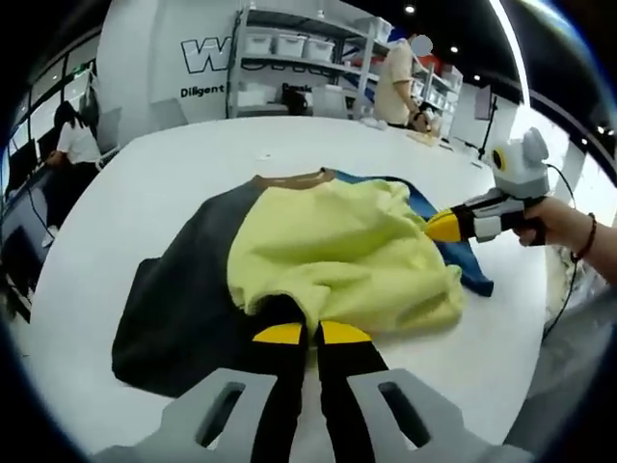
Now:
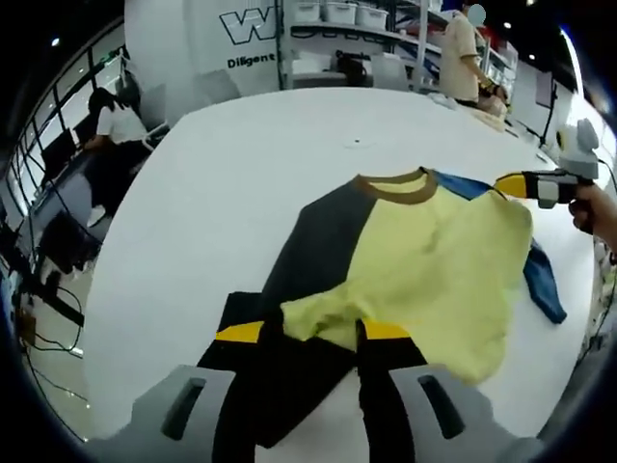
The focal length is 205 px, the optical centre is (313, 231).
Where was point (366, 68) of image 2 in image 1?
[308, 100]
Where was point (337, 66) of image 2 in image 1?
[282, 98]
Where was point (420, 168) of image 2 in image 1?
[321, 168]
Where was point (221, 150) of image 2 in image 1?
[156, 166]
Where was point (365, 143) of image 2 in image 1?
[277, 157]
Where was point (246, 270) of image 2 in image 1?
[153, 245]
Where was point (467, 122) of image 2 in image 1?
[394, 139]
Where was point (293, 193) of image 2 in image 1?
[202, 192]
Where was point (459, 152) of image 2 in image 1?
[372, 159]
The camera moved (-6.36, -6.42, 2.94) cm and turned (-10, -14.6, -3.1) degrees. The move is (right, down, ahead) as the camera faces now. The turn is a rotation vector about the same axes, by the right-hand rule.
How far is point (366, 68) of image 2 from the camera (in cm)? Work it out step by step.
Match in image 1: (308, 100)
Lens distortion: too large to triangulate
Depth by eye ~ 149.7 cm
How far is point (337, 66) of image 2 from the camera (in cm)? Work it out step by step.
Match in image 1: (282, 98)
Lens distortion: too large to triangulate
Depth by eye ~ 164.0 cm
